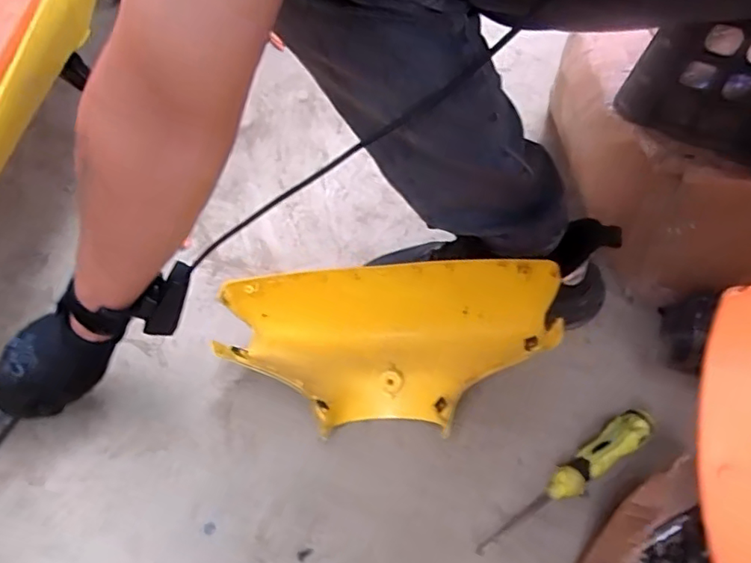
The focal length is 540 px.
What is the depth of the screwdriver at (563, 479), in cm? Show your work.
Edges: (481, 555), (642, 411)
Physical size across the view ≈ 19.2 cm
Size in the image = √((642 − 481)² + (555 − 411)²) = 216 px
Distance from the camera = focal length × physical size / size in the image = 540 × 19.2 / 216 = 48.0 cm
